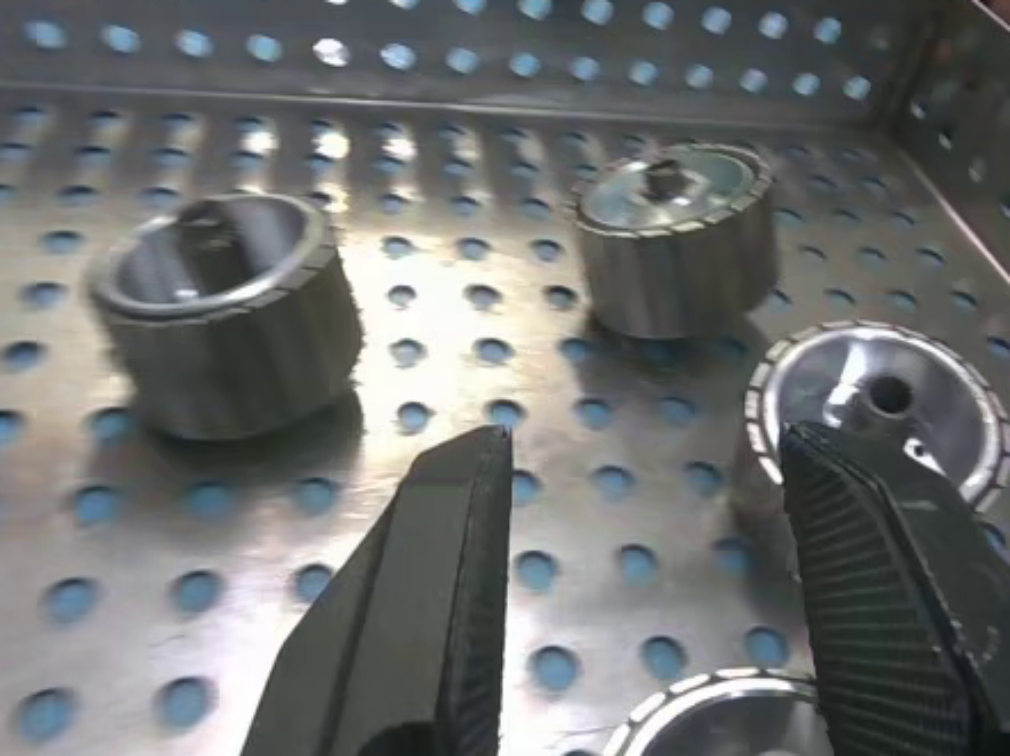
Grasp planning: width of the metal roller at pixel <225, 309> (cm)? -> 3.5 cm wide.
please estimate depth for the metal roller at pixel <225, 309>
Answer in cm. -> 12.4 cm, roughly.
